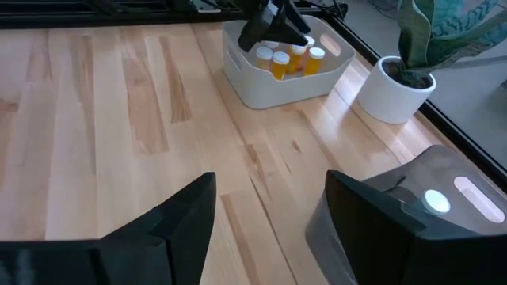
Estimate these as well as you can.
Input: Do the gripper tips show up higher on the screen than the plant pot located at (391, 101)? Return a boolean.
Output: False
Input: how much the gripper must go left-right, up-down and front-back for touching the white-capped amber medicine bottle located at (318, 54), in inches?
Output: Right: 3.9 in, up: 1.6 in, forward: 13.9 in
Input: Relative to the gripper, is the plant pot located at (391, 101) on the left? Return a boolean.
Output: False
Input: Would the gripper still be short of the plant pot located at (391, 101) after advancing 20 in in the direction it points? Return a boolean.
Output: False
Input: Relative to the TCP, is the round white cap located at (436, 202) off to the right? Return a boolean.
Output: True
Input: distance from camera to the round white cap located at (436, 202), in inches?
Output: About 10.5 in
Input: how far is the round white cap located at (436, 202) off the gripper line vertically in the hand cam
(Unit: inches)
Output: Down: 3.8 in
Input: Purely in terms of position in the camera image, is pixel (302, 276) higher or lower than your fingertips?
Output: Lower
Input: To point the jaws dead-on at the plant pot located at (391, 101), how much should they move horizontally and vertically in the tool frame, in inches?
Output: Right: 8.4 in, down: 1.2 in
